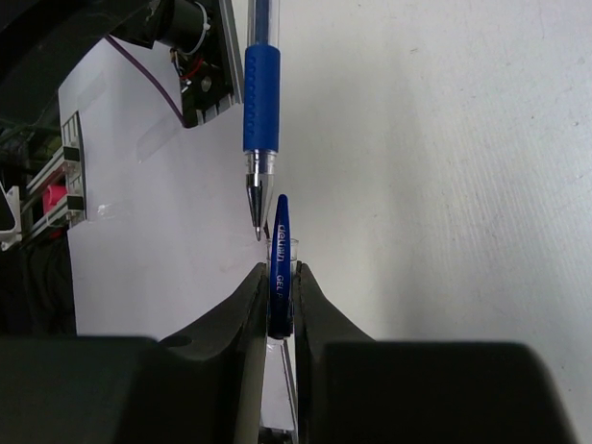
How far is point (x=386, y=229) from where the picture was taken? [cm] Around 33 cm.
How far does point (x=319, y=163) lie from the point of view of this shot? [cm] Around 38 cm.
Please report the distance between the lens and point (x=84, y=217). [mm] Around 784 mm.
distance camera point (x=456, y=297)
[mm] Around 291 mm.
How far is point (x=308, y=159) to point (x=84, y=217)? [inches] Around 24 in.
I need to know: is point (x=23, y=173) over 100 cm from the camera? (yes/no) Yes.
